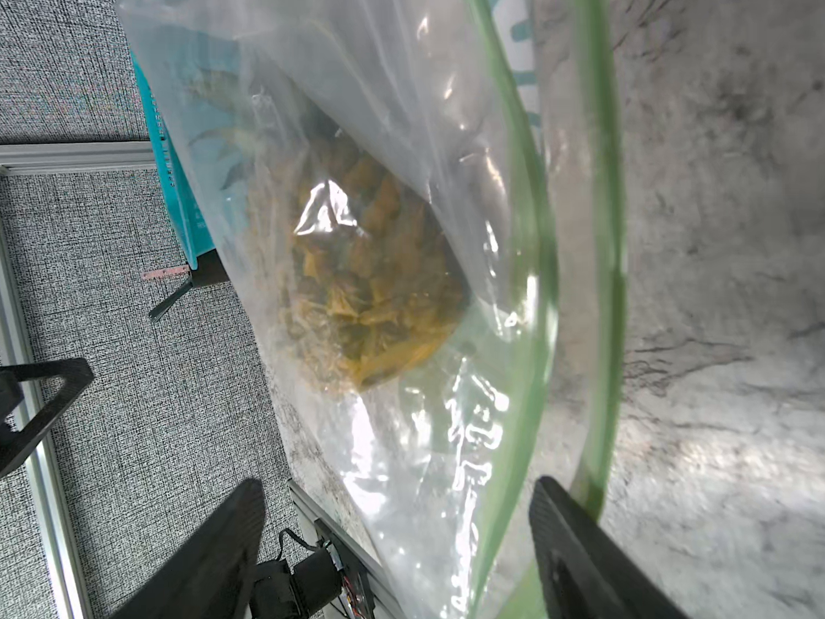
How far off is the teal basket at (197,243) from the hand's fingertips? Answer: approximately 42.7 centimetres
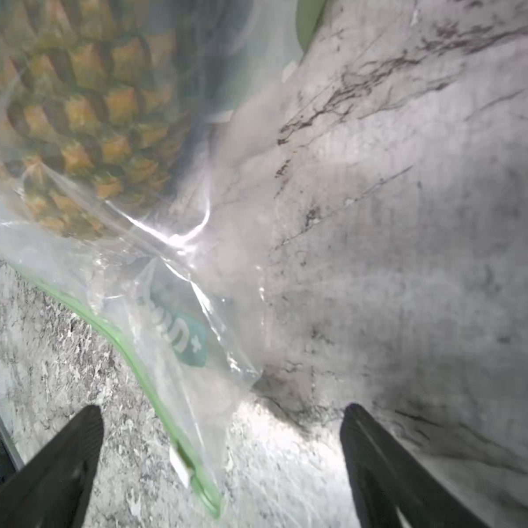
How far off is the pineapple at (85,85) from the hand's fingertips? Answer: approximately 13.5 centimetres
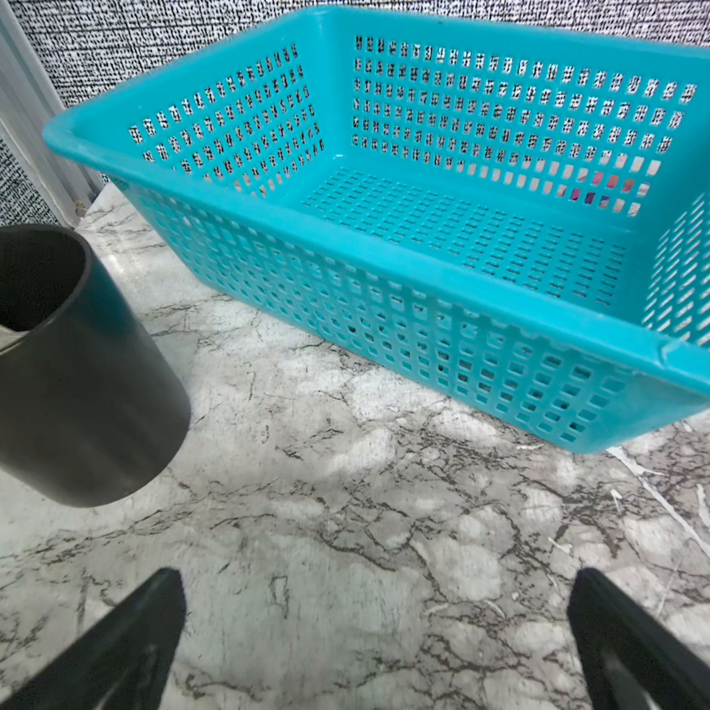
How far off is the teal basket at (571,223) from the hand's fingertips? Answer: approximately 30.9 centimetres
